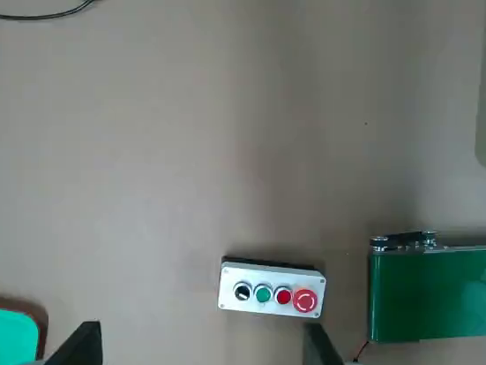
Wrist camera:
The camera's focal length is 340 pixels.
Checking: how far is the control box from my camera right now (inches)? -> Around 21.7 inches.
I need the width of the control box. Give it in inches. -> Around 3.1 inches.
